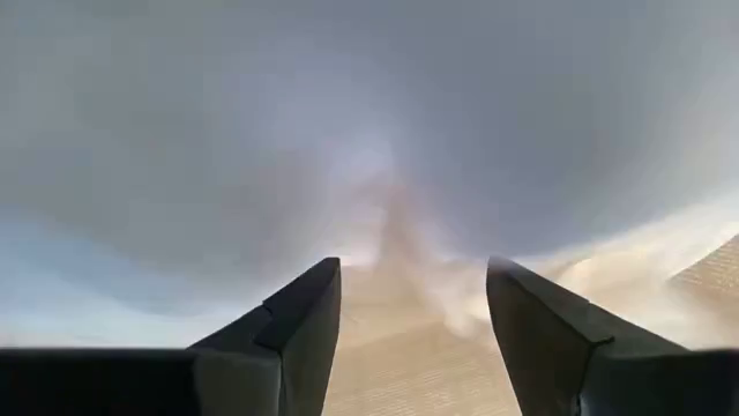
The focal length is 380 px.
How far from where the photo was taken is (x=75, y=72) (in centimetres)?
11.3

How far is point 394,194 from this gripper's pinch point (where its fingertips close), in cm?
4.6

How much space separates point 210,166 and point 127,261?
0.175 feet

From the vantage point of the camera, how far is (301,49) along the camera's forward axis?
12.0 centimetres

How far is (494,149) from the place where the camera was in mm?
144

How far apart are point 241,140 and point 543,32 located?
0.11 meters

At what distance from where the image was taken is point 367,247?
158 mm

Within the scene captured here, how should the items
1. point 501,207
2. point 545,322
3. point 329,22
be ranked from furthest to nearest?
1. point 501,207
2. point 329,22
3. point 545,322

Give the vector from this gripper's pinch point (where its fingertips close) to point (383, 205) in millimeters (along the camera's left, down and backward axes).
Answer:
(7, -20, -40)

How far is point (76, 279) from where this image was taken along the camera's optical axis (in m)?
0.14

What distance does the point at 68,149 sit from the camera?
123mm

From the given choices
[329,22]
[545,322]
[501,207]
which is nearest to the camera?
[545,322]

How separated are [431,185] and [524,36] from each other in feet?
0.20

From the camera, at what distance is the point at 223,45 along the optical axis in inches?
4.57

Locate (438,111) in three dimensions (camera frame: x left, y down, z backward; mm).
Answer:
(-23, -35, -135)

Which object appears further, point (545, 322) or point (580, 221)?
point (580, 221)

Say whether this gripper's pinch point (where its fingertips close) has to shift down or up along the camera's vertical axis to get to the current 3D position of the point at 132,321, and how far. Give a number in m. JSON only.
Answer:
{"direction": "down", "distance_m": 0.029}

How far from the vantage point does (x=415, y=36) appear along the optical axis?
0.401 ft

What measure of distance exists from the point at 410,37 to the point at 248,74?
54 millimetres

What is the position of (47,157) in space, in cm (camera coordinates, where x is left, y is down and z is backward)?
(10.9, -1.7, -12.3)

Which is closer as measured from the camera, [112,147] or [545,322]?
[545,322]

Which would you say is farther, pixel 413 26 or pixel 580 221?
pixel 580 221

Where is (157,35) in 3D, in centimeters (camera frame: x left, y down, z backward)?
(6.6, -5.3, -11.2)

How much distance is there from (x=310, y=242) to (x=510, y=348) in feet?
0.29

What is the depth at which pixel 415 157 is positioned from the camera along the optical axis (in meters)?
0.14

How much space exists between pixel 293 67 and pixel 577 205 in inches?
5.04

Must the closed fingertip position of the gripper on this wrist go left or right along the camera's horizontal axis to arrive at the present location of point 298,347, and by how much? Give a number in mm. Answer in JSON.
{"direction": "left", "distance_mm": 25}
